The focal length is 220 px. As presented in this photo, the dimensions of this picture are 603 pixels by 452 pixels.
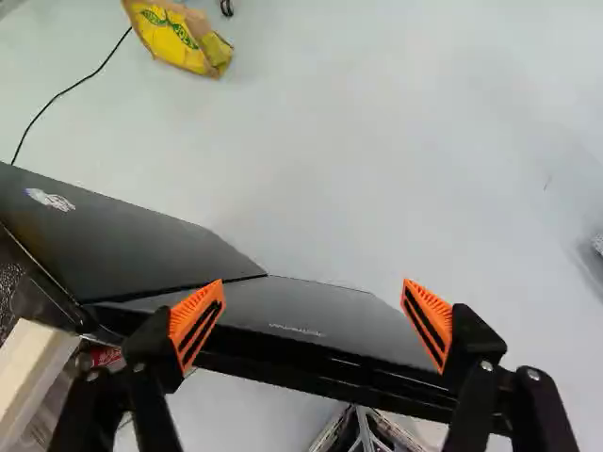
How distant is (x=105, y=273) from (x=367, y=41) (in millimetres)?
1505

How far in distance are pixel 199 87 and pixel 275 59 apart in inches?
17.30

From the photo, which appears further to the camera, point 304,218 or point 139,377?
point 304,218

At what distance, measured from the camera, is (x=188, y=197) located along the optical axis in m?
1.12

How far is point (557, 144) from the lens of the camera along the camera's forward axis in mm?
1011

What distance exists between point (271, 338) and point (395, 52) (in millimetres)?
1482

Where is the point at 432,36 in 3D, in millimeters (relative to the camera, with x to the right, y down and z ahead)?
(639, -1041, 1150)

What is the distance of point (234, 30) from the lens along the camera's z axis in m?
1.25

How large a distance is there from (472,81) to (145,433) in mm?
1574

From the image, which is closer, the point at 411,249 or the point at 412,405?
the point at 412,405

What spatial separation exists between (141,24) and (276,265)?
136.4 cm

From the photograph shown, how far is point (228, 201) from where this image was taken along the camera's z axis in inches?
43.29

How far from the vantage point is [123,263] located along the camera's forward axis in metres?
0.36

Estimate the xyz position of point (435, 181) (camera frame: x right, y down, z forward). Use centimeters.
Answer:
(57.6, -24.9, 103.3)

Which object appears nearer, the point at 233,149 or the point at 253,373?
the point at 253,373

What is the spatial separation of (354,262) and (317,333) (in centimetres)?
75.8

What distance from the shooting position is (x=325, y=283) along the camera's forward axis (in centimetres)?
99.6

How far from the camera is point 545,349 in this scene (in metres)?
0.89

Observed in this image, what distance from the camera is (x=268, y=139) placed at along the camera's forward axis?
1.13m

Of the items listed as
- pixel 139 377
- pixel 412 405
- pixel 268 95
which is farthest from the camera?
pixel 268 95

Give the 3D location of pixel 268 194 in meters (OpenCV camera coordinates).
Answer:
(-0.200, -0.198, 1.087)

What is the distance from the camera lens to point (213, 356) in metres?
0.23

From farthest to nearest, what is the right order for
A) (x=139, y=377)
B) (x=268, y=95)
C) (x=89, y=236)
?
(x=268, y=95)
(x=89, y=236)
(x=139, y=377)
